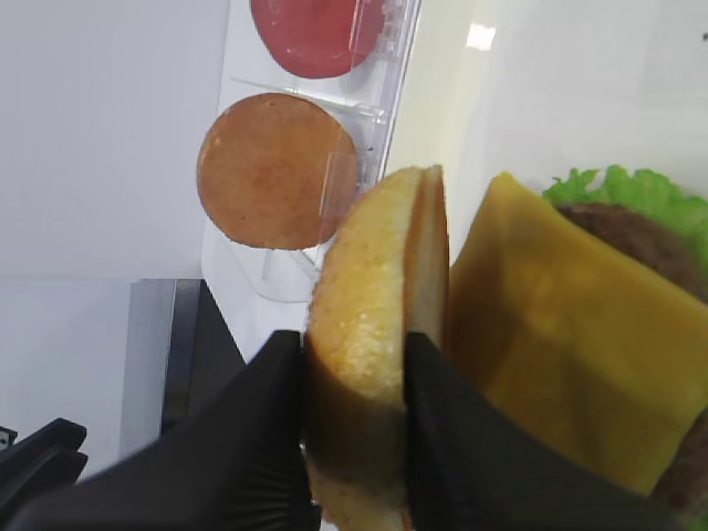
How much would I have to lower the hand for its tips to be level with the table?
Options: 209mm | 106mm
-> 106mm
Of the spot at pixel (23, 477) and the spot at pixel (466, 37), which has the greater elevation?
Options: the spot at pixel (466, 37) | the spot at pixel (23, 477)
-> the spot at pixel (23, 477)
